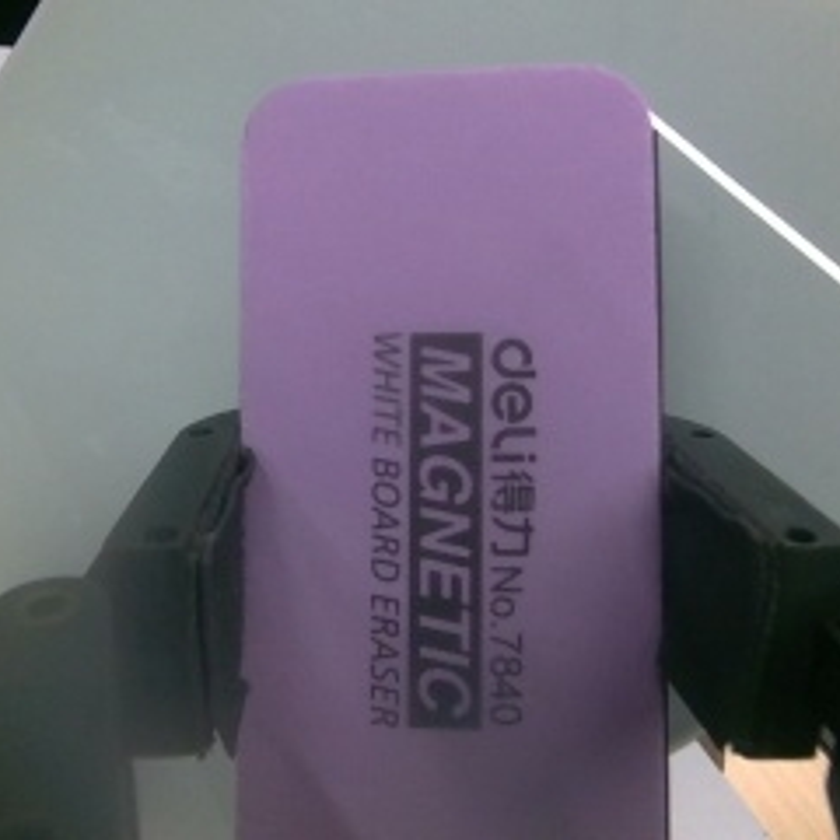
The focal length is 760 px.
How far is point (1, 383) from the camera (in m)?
0.190
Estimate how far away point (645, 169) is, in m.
0.080
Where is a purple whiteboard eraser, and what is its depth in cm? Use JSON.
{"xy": [453, 719], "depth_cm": 8.0}
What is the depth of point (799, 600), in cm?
6.6
